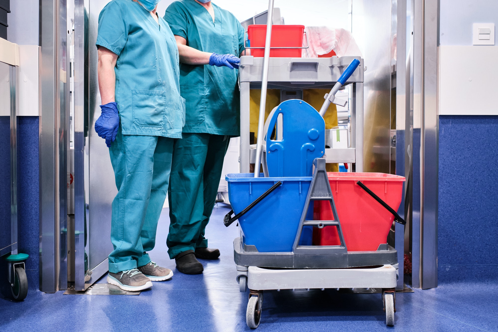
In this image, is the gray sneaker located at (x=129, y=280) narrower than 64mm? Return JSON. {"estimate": false}
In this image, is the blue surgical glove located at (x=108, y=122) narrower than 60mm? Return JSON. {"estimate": false}
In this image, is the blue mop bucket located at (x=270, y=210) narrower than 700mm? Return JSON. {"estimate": true}
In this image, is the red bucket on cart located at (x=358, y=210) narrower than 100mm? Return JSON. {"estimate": false}
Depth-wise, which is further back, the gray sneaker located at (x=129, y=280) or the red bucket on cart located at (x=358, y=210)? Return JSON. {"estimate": "gray sneaker"}
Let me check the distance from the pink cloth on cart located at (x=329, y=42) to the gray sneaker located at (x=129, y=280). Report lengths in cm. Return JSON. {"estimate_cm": 134.3}
